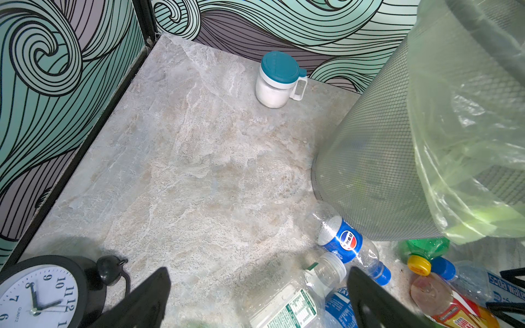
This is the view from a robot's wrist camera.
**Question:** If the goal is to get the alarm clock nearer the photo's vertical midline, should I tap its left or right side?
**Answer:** Left

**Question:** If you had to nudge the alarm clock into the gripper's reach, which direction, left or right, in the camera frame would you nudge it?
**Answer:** Right

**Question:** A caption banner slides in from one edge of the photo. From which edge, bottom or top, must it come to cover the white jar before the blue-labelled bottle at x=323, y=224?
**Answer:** Top

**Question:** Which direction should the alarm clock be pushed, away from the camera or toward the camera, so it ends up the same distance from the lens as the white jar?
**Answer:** Away from the camera

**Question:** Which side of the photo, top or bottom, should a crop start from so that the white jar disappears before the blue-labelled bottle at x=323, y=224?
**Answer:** Top

